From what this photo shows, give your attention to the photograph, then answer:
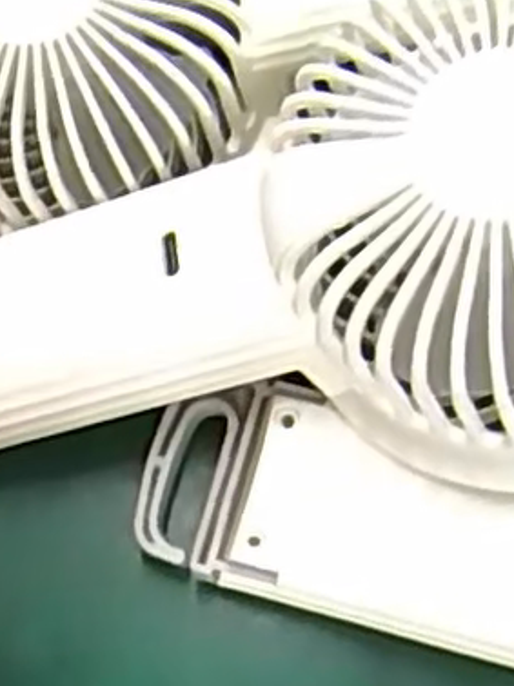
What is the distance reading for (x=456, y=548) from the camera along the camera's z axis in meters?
0.197

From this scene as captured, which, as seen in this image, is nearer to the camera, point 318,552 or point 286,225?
point 286,225

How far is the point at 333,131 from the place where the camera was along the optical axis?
0.181 m

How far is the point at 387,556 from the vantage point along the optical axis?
19.9cm

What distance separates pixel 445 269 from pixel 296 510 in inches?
2.27

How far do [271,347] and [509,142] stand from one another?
0.164 feet

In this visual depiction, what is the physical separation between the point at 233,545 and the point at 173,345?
4.0 centimetres

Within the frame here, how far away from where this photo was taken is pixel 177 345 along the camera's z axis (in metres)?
0.188

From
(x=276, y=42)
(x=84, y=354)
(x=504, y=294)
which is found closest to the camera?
(x=504, y=294)

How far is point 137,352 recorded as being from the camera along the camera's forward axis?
0.190 meters

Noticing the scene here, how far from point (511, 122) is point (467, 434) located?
0.051 metres

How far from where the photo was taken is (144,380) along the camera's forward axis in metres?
0.192

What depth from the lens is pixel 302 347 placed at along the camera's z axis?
18.5 centimetres

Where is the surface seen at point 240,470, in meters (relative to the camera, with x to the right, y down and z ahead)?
(-0.003, 0.024, 0.208)

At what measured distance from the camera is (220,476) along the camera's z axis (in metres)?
0.210

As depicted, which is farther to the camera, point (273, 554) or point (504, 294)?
point (273, 554)

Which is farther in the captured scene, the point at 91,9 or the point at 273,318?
the point at 91,9

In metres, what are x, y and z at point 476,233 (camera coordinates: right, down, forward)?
(0.033, -0.016, 0.167)

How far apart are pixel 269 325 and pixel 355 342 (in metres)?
0.016

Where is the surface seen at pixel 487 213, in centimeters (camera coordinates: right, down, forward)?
(3.4, -1.9, 16.6)

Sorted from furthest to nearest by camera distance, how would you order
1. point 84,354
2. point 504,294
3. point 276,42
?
1. point 276,42
2. point 84,354
3. point 504,294

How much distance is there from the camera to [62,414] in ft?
0.654

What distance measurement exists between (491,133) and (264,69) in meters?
0.064
